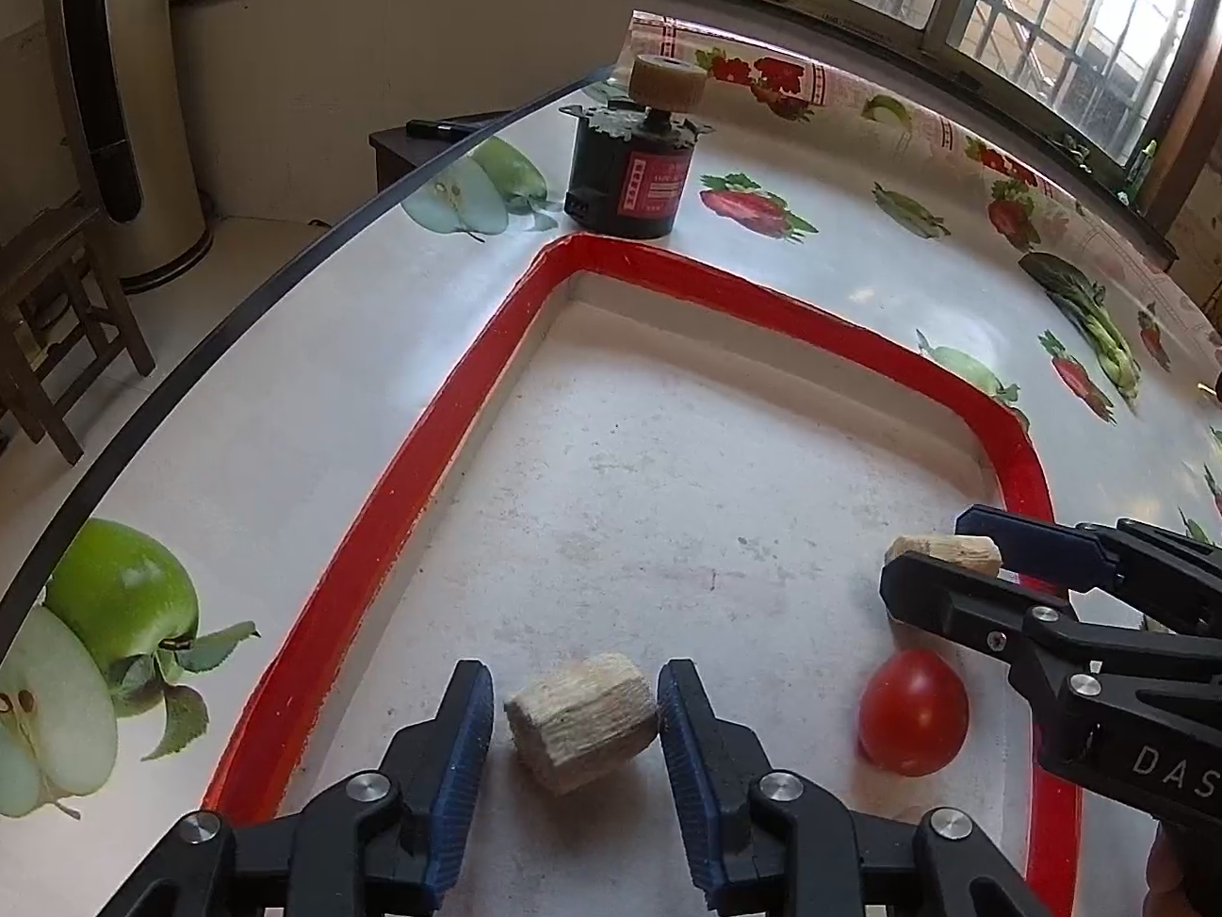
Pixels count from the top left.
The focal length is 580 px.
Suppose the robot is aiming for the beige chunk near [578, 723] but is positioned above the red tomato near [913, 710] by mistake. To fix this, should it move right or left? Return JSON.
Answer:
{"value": "left"}
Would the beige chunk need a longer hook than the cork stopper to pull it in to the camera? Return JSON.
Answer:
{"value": "no"}
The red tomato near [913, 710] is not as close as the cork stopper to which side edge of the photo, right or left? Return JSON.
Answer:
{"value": "left"}
